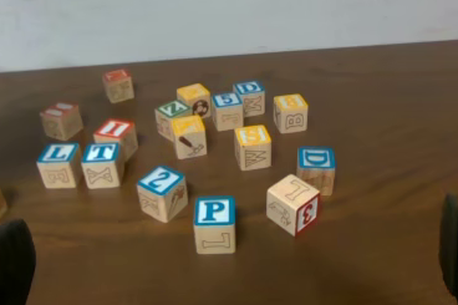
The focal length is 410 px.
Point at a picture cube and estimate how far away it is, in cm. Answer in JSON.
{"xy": [214, 211], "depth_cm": 30.0}
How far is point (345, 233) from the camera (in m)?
0.316
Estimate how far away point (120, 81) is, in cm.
49.9
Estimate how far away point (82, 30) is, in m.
0.584
